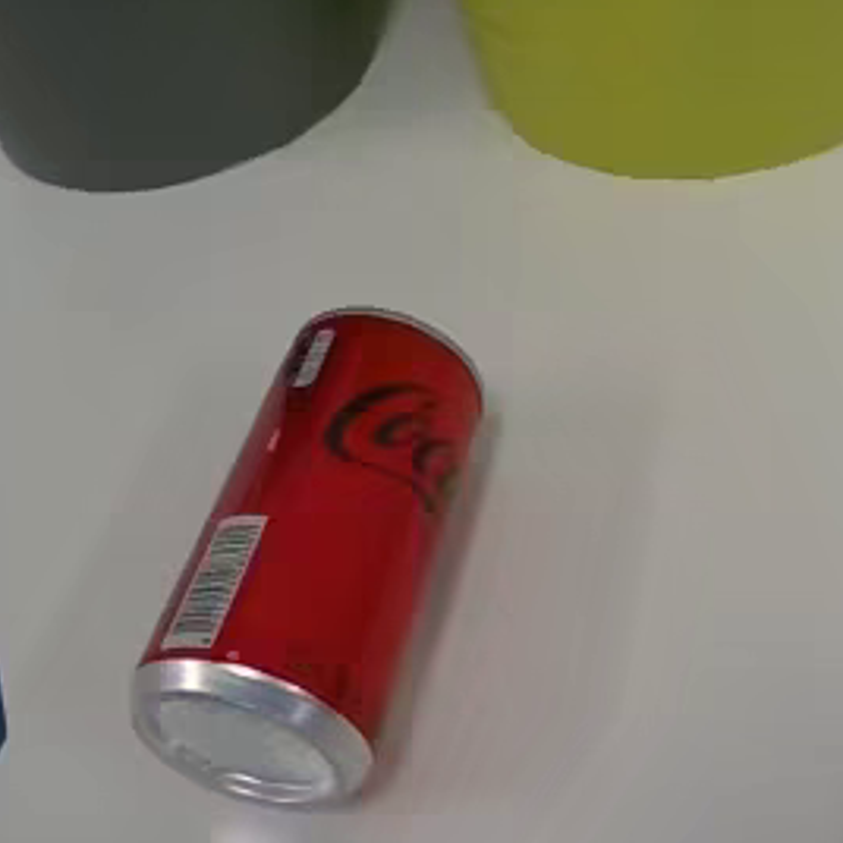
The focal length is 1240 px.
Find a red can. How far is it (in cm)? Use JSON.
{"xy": [287, 636], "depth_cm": 24.2}
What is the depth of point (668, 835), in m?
0.250
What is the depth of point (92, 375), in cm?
38.4
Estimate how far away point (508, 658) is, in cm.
28.7
